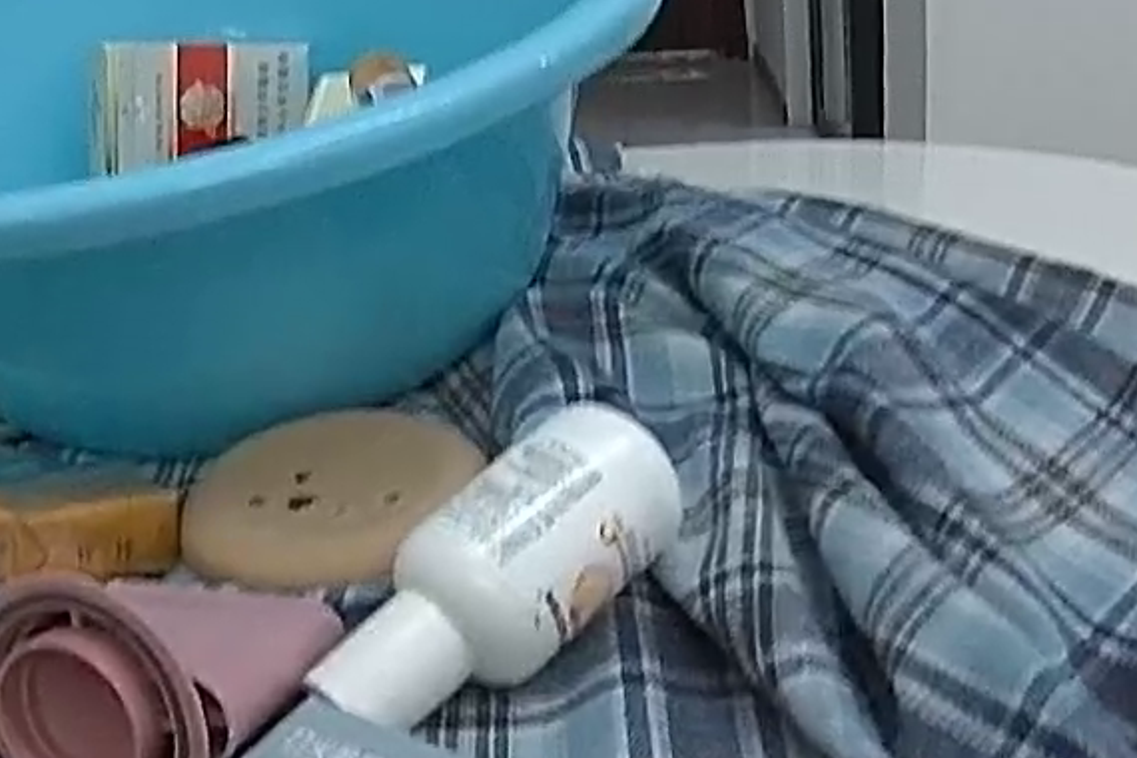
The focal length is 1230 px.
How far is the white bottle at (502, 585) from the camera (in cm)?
24.9
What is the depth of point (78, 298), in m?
0.293
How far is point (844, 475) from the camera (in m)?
0.269
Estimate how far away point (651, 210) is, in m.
0.453
